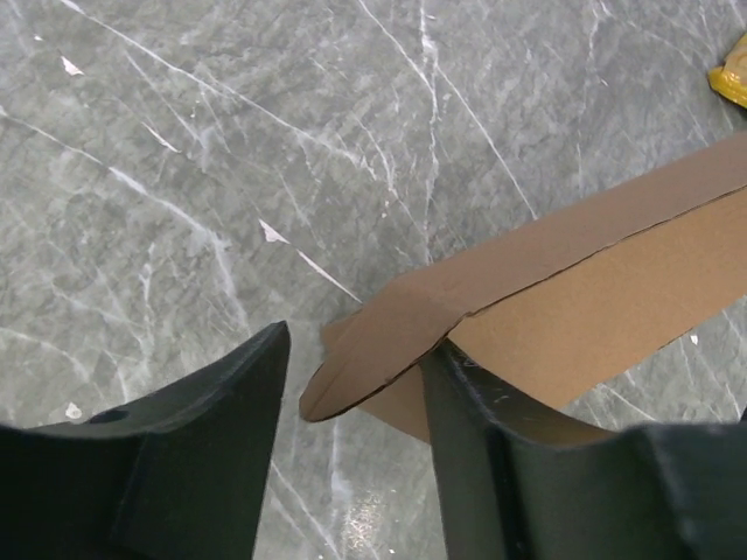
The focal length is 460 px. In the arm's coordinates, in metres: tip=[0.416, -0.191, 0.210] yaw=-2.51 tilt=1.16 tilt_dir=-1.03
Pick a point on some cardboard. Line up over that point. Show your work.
Cardboard: pixel (558, 303)
Where the gripper would land: (312, 376)
Offset right in the picture ≈ 0.074 m
Offset up in the picture ≈ 0.015 m
Picture right, in the arm's axes = (cos(yaw), sin(yaw)) = (cos(-2.51), sin(-2.51)) = (-0.807, -0.590)
Picture up, in the arm's axes = (-sin(yaw), cos(yaw)) = (0.590, -0.807)
Move = offset right * picture right + offset up * picture up = 0.074 * (-0.807, -0.590) + 0.015 * (0.590, -0.807) = (-0.051, -0.056) m
Goal = tip + move = (0.416, -0.191) + (-0.051, -0.056) = (0.365, -0.247) m
Length of the move = sqrt((-0.051)^2 + (-0.056)^2) = 0.076 m
Lined up before the move (within 0.02 m)? 0.076 >= 0.02, so no
